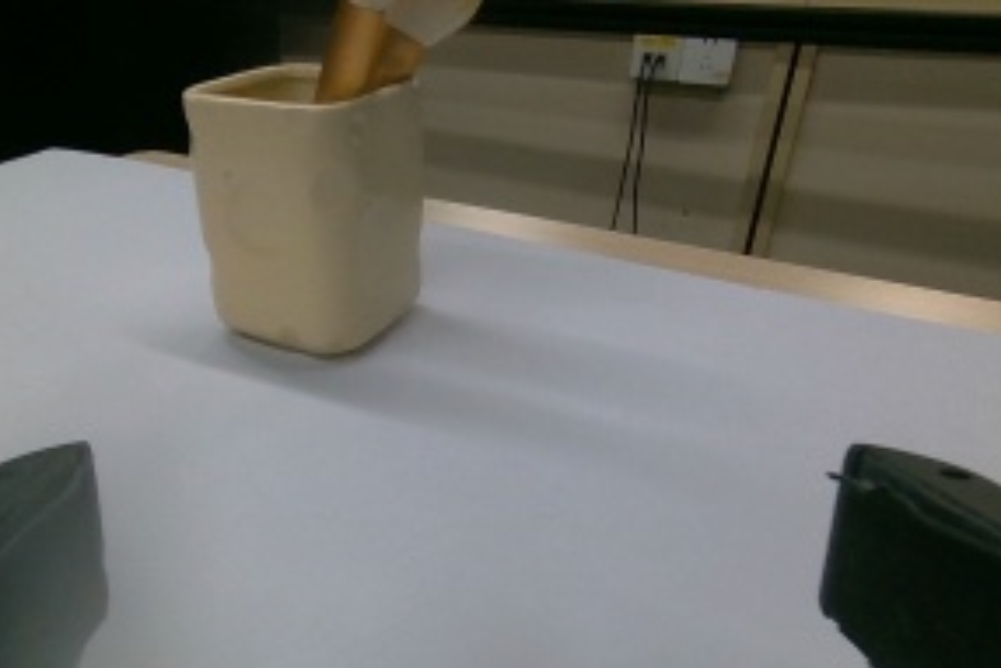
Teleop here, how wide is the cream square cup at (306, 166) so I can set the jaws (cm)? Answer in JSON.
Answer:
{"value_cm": 9.6}
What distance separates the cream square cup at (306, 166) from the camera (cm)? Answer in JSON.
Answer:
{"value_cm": 28.7}
